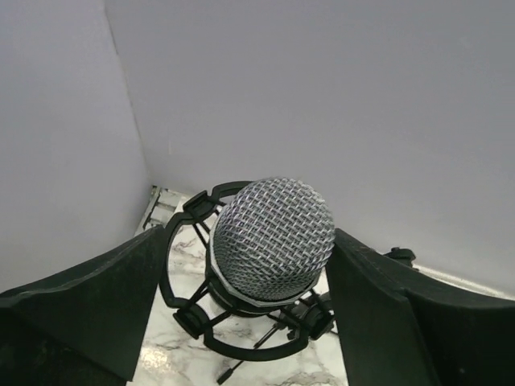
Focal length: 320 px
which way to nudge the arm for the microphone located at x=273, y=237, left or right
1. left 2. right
2.
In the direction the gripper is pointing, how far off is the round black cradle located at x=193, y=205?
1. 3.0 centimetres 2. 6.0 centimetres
1.
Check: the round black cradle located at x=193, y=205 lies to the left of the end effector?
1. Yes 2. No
1.
